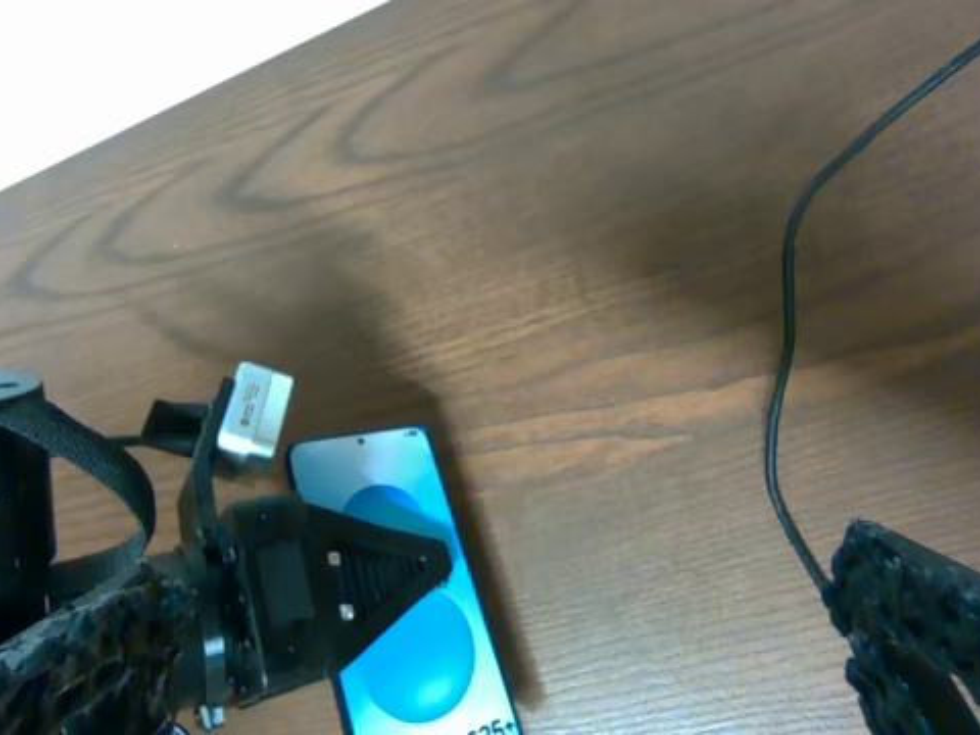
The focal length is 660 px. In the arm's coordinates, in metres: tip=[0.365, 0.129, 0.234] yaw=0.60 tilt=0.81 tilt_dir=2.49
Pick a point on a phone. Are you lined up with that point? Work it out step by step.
Phone: at (423, 684)
Going straight down, the gripper lands at: (641, 599)
Offset right in the picture ≈ -0.091 m
Offset up in the picture ≈ -0.037 m
Picture right, in the arm's axes = (cos(yaw), sin(yaw)) = (cos(0.60), sin(0.60)) = (0.825, 0.565)
Picture up, in the arm's axes = (-sin(yaw), cos(yaw)) = (-0.565, 0.825)
Move = offset right × picture right + offset up × picture up = -0.091 × (0.825, 0.565) + (-0.037) × (-0.565, 0.825) = (-0.054, -0.082) m
New position = tip + move = (0.365, 0.129) + (-0.054, -0.082) = (0.311, 0.047) m
Length of the move = √((-0.054)² + (-0.082)²) = 0.098 m
Lined up (within 0.02 m)? 0.098 ≥ 0.02, so no
